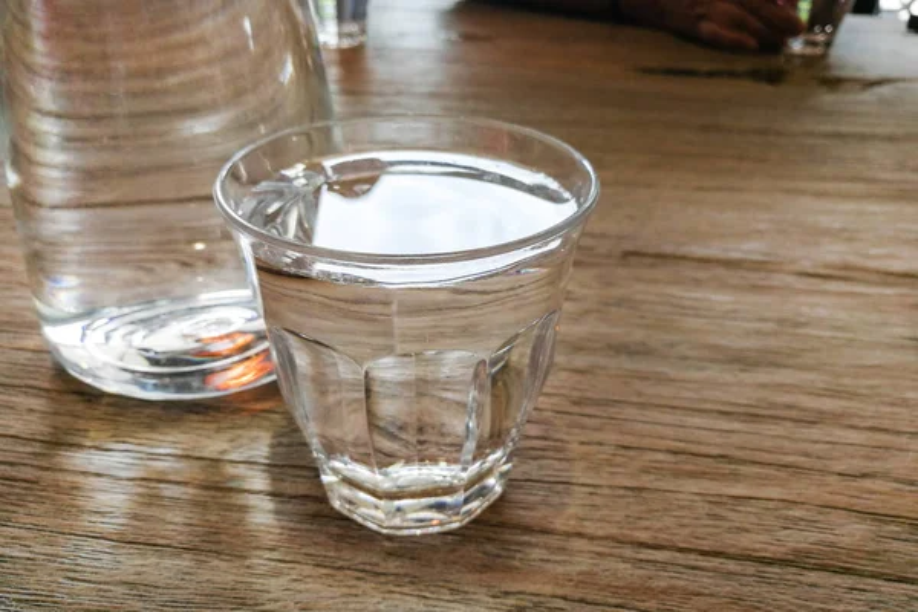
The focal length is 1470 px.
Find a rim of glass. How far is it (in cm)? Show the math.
Location: (406, 259)
Edges: (216, 201), (598, 192)
Size in the image = √((598 − 216)² + (201 − 192)²) = 382 px
Real size ≈ 8.3 cm
Distance from the camera = focal length × real size ÷ size in the image = 1470 × 8.3 ÷ 382 = 31.9 cm
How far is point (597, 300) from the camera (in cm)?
43.3
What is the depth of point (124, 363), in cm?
38.3
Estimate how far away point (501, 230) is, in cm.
34.7
